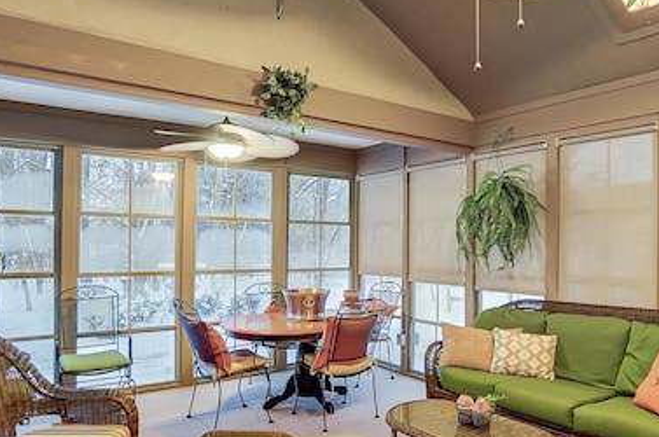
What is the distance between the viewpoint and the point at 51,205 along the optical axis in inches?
206

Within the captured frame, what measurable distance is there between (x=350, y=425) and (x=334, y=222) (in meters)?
3.02

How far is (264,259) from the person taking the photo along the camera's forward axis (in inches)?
244

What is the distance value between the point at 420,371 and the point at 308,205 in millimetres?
2343

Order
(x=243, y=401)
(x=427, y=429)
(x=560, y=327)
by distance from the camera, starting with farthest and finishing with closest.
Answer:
(x=243, y=401)
(x=560, y=327)
(x=427, y=429)

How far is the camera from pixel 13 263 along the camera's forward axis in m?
5.06

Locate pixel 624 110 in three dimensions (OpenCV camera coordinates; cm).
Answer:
(215, -78, 375)

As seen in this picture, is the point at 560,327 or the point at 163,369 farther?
the point at 163,369

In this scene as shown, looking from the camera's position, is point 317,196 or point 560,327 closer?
point 560,327

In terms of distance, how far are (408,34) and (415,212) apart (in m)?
2.02

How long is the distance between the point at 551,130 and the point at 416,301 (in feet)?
8.04

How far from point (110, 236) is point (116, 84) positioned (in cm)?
235

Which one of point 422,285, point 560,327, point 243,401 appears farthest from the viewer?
point 422,285

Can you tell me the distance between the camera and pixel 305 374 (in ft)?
15.7

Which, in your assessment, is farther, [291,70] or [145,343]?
[145,343]

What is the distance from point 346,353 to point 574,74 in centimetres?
275

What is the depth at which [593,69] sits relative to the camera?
3.83 meters

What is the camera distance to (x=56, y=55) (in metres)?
3.23

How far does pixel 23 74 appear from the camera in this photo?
3.19 meters

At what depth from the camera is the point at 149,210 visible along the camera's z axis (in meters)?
5.58

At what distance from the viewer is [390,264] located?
6.22m

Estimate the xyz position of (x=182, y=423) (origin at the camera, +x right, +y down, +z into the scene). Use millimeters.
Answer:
(-1129, 1613, 4317)

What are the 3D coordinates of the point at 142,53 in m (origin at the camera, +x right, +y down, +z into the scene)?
(-1.12, -1.00, 3.47)
